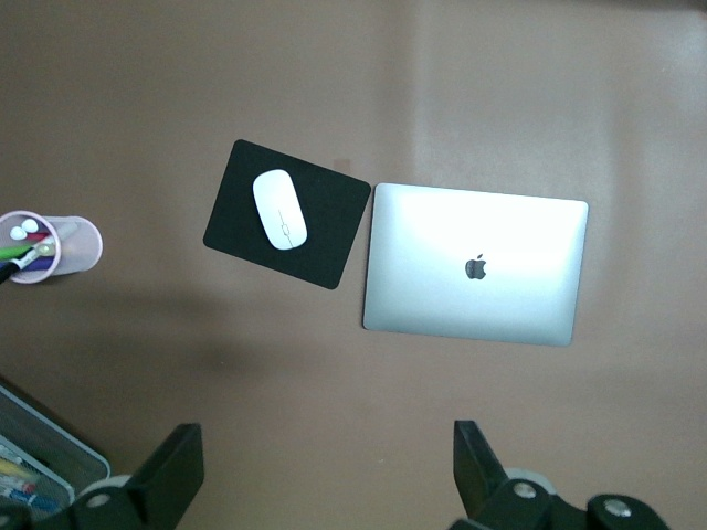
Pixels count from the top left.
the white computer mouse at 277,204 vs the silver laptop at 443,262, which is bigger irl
bigger is the silver laptop
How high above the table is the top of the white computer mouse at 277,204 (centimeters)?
It reaches 2.1 cm.
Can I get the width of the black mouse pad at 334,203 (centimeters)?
About 20.5 cm, judging by the image.
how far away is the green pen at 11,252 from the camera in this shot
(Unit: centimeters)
Roughly 51.6 cm.
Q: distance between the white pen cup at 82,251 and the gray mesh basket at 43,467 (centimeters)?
Roughly 28.0 cm in a straight line.
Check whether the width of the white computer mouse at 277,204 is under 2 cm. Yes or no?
No
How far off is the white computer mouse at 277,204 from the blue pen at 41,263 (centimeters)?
About 30.7 cm, straight-line.
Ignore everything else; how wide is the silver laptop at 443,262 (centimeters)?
The silver laptop at 443,262: about 20.9 cm.
